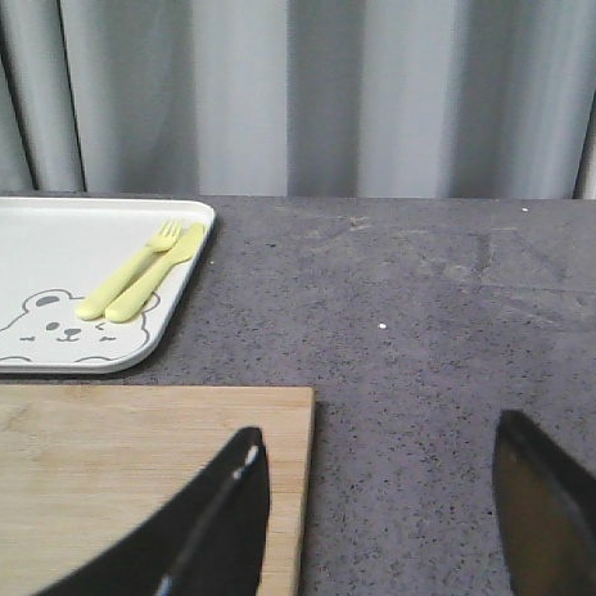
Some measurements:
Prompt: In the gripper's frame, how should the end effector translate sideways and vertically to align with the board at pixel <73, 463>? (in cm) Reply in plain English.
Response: In gripper coordinates, pointing the fingers straight at the board at pixel <73, 463> calls for a shift of 16.7 cm left and 13.7 cm down.

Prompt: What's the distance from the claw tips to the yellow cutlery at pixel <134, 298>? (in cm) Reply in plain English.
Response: The gap from the gripper tips to the yellow cutlery at pixel <134, 298> is around 42.6 cm.

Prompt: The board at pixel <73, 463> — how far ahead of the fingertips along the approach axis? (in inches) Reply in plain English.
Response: Along the tool axis, the board at pixel <73, 463> sits beyond the tool tip by 7.6 in.

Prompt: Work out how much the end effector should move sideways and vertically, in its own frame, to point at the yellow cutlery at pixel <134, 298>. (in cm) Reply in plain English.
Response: To center the yellow cutlery at pixel <134, 298> on the tool axis, the gripper moves 19.3 cm left and 10.7 cm down.

